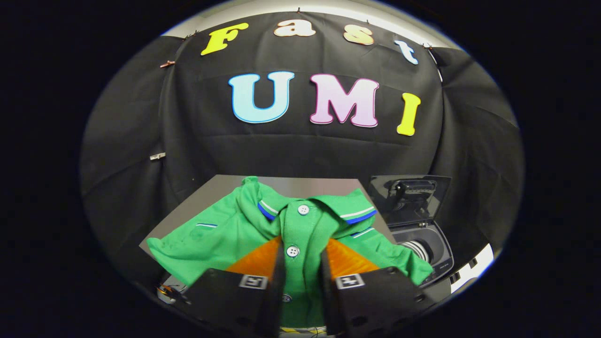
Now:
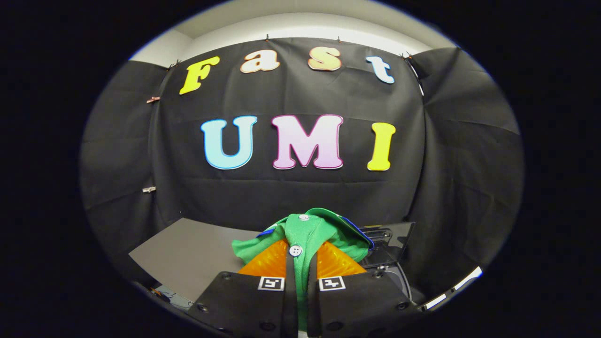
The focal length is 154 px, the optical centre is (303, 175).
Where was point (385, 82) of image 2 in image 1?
[411, 63]
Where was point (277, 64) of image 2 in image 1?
[313, 31]
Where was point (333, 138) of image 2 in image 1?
[370, 99]
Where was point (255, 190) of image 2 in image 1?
[288, 146]
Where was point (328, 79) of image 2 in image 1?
[363, 51]
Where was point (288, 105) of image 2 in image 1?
[327, 66]
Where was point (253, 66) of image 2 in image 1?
[287, 31]
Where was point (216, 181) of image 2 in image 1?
[243, 136]
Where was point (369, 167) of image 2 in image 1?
[398, 130]
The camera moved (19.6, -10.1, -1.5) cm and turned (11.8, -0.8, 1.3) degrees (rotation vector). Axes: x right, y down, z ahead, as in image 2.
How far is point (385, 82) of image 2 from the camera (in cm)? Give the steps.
Same point in image 1: (411, 63)
Lens distortion: too large to triangulate
Depth by eye ~ 68.0 cm
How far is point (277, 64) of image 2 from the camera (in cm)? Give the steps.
Same point in image 1: (313, 31)
Lens distortion: too large to triangulate
Depth by eye ~ 64.4 cm
